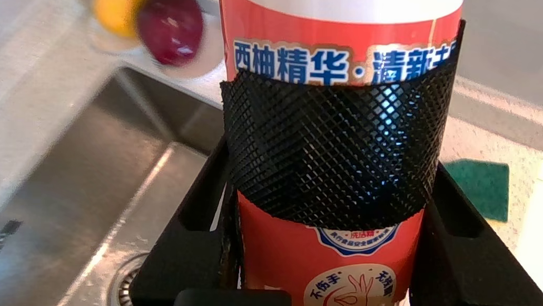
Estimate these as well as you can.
the red apple seen at 169,22 z distance from camera (centimeters) = 37
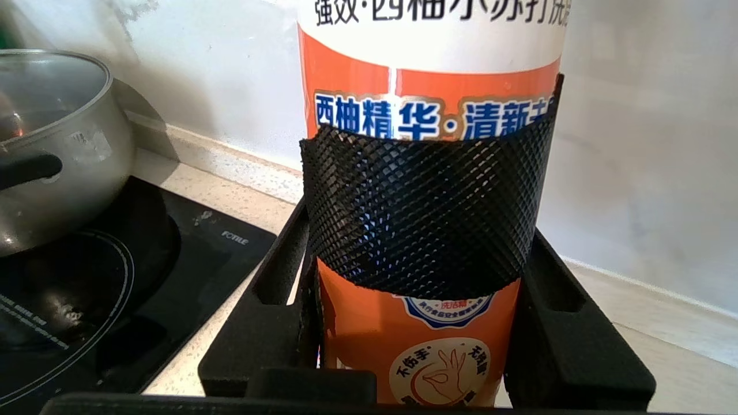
the spot at 637,270 z distance from camera (centimeters) = 32
